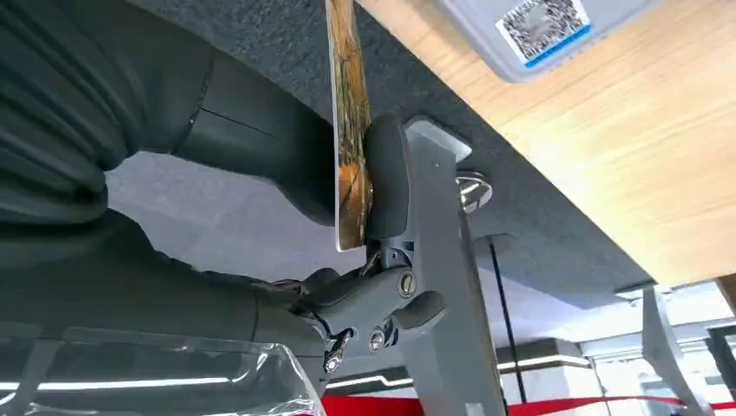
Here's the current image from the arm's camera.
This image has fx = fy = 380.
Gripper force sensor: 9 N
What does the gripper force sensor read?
The gripper force sensor reads 9 N.

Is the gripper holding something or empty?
Holding something

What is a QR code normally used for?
It is normally scanned to read stored information, such as a link or an ID.

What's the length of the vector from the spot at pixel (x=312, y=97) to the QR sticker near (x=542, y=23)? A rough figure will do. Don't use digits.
One hundred five centimetres.

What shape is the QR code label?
The QR code label is roughly square.

